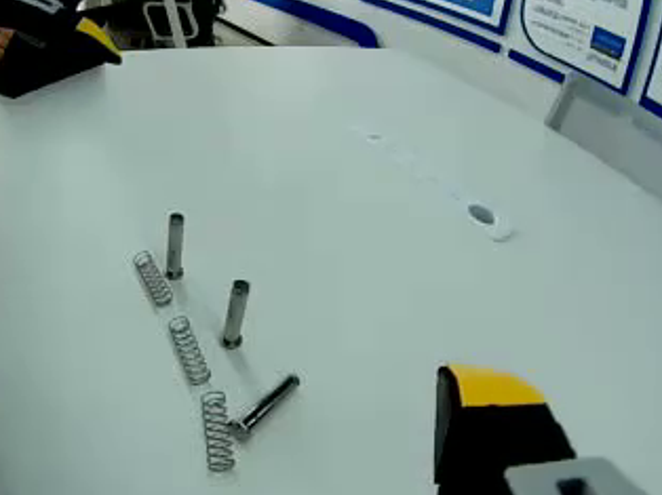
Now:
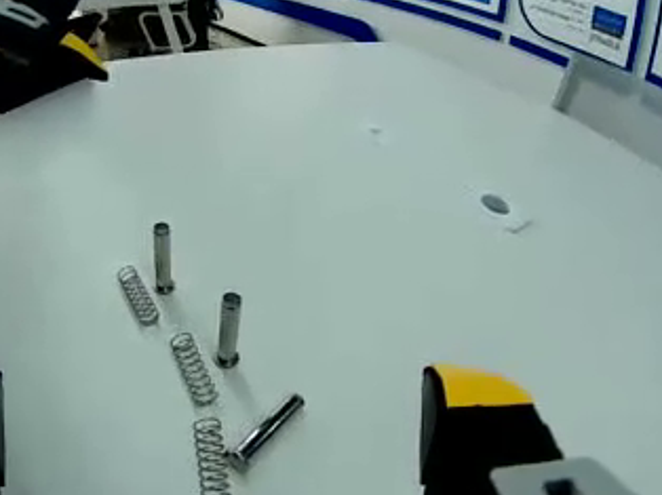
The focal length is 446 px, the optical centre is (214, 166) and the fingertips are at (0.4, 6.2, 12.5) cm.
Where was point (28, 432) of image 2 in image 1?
[40, 406]
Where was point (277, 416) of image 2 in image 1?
[274, 393]
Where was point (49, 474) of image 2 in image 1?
[63, 443]
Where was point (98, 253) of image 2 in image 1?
[111, 239]
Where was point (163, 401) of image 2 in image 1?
[172, 376]
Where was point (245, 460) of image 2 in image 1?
[247, 430]
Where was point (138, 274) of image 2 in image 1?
[152, 260]
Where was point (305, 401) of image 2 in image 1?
[301, 381]
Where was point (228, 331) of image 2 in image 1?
[235, 315]
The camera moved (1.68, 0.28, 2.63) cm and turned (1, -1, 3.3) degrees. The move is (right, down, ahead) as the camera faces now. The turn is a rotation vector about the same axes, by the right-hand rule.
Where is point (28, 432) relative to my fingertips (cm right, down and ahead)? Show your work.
Match in image 1: (40, 406)
Lens distortion: too large to triangulate
Estimated depth: about 21.0 cm
Right of the camera: about -10.8 cm
Down from the camera: about 15.6 cm
Offset = (right, down, depth) - fingertips = (-10.8, 15.6, 21.0) - (0.4, 6.2, 12.5) = (-11.2, 9.4, 8.5) cm
If I closed now, would that point be between the fingertips? no
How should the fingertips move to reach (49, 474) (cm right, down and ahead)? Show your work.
Match in image 1: (63, 443)
Lens distortion: too large to triangulate
Estimated depth: about 18.8 cm
Right of the camera: about -9.0 cm
Down from the camera: about 16.9 cm
Offset = (right, down, depth) - fingertips = (-9.0, 16.9, 18.8) - (0.4, 6.2, 12.5) = (-9.4, 10.7, 6.3) cm
If I closed now, would that point be between the fingertips? no
